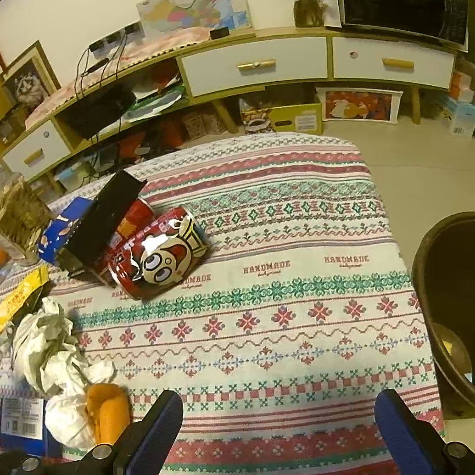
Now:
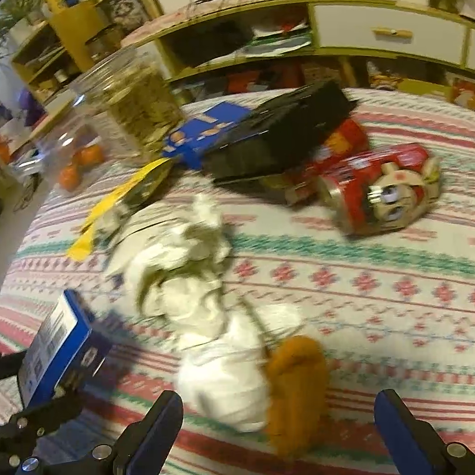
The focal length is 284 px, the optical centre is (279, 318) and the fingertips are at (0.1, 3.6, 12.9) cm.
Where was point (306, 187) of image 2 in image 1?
[107, 271]
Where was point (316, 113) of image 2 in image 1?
[107, 208]
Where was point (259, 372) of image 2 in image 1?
[77, 411]
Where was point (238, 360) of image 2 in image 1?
[67, 404]
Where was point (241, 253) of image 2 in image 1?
[83, 329]
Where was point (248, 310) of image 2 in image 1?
[78, 370]
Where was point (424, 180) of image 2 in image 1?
[182, 237]
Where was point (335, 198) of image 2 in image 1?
[115, 278]
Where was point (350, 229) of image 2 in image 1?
[134, 296]
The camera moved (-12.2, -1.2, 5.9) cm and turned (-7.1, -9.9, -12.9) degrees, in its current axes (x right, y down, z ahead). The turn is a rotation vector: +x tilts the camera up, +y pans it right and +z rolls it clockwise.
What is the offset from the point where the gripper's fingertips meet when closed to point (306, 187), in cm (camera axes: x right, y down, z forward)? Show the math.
Match in image 1: (107, 271)
Lens distortion: too large to triangulate
Estimated depth: about 18.7 cm
Right of the camera: about 1.9 cm
Down from the camera: about -9.4 cm
From the fingertips = (right, down, depth) - fingertips = (1.9, -9.4, 18.7) - (0.1, 3.6, 12.9) = (1.8, -13.0, 5.8) cm
Between the fingers? no
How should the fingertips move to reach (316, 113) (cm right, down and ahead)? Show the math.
Match in image 1: (107, 208)
Lens distortion: too large to triangulate
Estimated depth: about 16.1 cm
Right of the camera: about 2.6 cm
Down from the camera: about -14.5 cm
From the fingertips = (right, down, depth) - fingertips = (2.6, -14.5, 16.1) - (0.1, 3.6, 12.9) = (2.5, -18.1, 3.2) cm
Between the fingers? no
